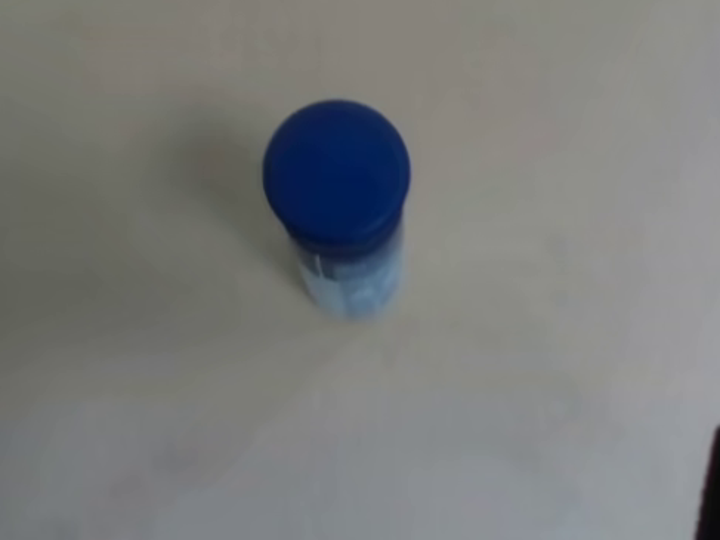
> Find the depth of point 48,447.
~46.0cm.
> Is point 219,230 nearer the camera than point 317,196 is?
No.
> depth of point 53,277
~47.8cm.
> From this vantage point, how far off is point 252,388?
~46.4cm.
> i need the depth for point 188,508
~45.2cm.
